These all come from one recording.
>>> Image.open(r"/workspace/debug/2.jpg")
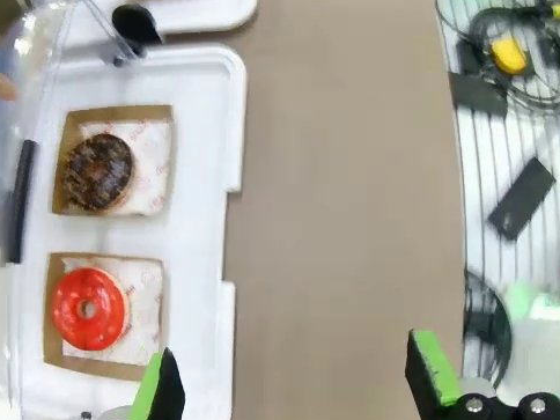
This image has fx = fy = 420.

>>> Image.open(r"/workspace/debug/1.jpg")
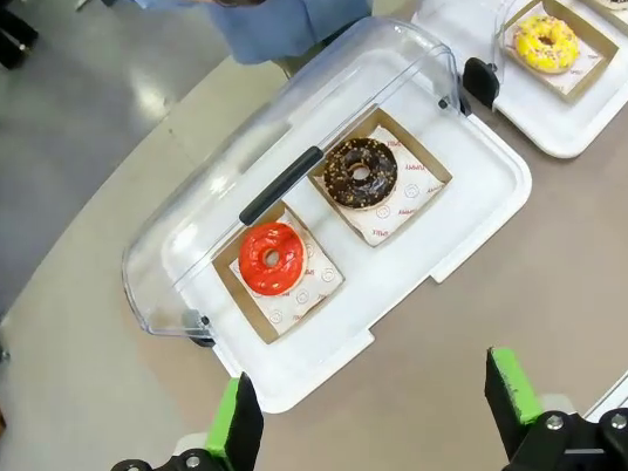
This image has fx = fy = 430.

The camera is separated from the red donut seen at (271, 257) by 0.549 m.
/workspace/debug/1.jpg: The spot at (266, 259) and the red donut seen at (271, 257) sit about 0.007 m from each other.
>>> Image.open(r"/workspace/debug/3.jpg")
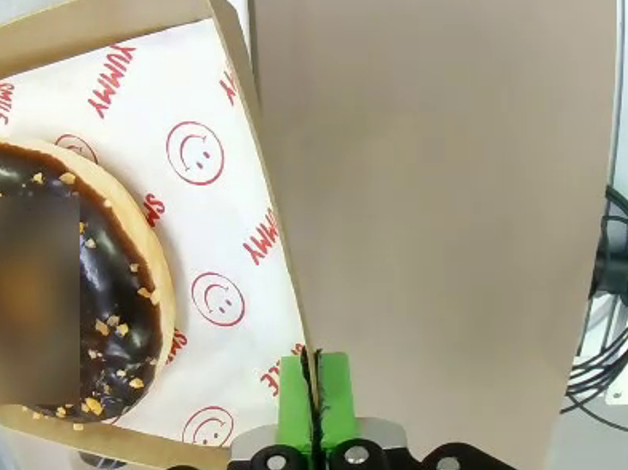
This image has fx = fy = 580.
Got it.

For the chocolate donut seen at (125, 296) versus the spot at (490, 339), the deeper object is the spot at (490, 339).
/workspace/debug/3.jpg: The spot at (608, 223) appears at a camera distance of 0.526 m.
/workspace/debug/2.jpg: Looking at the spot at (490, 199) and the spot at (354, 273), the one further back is the spot at (490, 199).
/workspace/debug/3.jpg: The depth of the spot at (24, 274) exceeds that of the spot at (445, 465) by 0.038 m.
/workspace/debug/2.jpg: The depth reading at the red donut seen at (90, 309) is 0.417 m.
